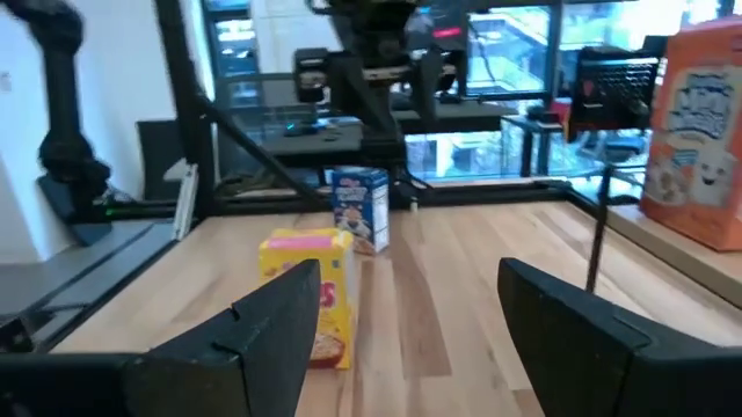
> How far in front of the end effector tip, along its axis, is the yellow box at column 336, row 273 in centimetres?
18.0 cm
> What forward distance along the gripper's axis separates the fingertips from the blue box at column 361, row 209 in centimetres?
41.9 cm
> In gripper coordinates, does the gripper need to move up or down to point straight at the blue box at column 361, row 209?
down
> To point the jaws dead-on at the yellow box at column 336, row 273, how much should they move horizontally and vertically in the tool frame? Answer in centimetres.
4.6 cm to the left, 10.6 cm down
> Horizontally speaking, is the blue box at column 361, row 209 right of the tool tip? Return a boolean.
false
